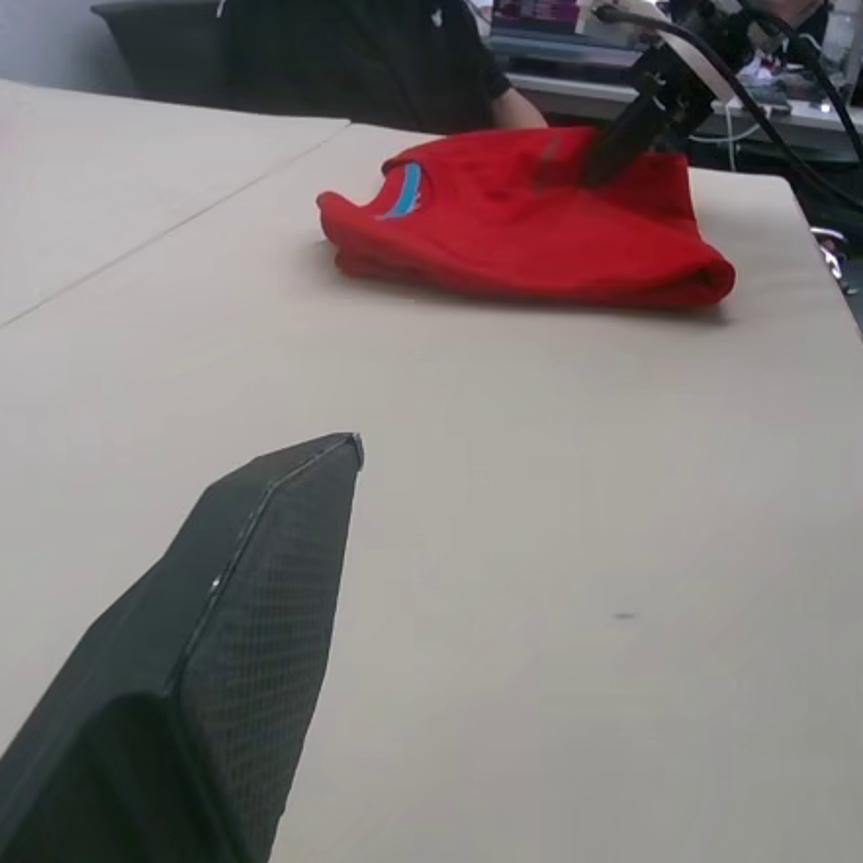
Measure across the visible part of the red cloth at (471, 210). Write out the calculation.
Physical size ≈ 22.5 cm
Edges: (319, 203), (694, 221)
Size in pixels = sqrt((694 - 319)^2 + (221 - 203)^2) = 375 px
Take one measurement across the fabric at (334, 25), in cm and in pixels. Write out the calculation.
Physical size ≈ 30.4 cm
Edges: (223, 20), (475, 33)
Size in pixels = sqrt((475 - 223)^2 + (33 - 20)^2) = 252 px
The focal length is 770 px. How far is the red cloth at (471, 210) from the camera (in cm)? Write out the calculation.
Distance from the camera = focal length * physical size / size in pixels = 770 * 22.5 / 375 = 46.2 cm
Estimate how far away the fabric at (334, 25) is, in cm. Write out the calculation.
Distance from the camera = focal length * physical size / size in pixels = 770 * 30.4 / 252 = 92.9 cm
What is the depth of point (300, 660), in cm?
7.7
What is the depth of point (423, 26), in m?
0.962
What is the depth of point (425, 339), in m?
0.339
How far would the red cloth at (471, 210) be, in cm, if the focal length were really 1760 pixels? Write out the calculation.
Distance from the camera = focal length * physical size / size in pixels = 1760 * 22.5 / 375 = 105.6 cm
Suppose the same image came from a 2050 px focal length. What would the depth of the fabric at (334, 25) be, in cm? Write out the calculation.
Distance from the camera = focal length * physical size / size in pixels = 2050 * 30.4 / 252 = 247.3 cm
